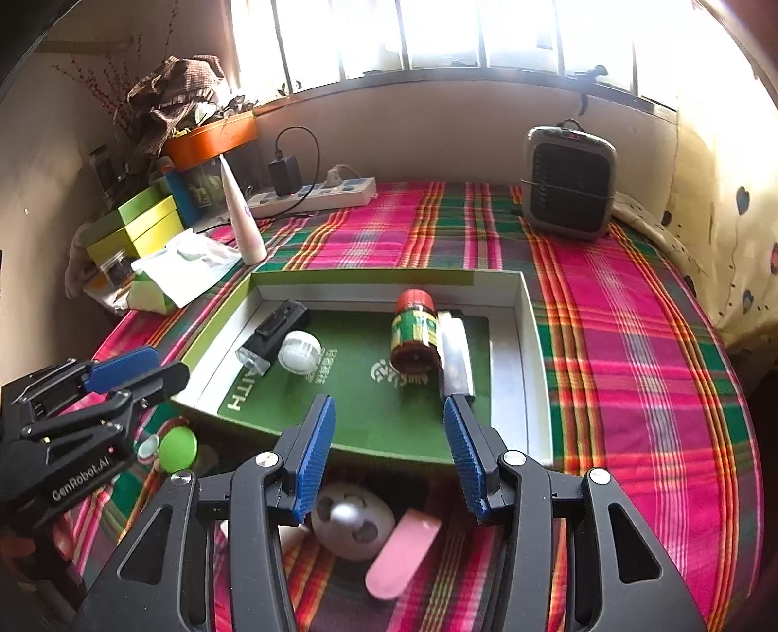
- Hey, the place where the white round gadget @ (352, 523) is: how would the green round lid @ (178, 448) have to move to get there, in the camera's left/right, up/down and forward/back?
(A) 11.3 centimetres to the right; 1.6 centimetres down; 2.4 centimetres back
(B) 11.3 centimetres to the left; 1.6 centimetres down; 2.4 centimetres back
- A
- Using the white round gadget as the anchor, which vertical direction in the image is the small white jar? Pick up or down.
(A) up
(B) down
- A
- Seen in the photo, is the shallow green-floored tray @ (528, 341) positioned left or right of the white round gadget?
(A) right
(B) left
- A
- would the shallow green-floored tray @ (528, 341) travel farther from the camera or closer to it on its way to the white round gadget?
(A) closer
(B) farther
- A
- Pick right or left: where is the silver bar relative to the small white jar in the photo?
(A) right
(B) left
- A
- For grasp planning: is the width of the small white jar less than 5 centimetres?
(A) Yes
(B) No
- A
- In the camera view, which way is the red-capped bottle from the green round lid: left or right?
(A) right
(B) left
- A
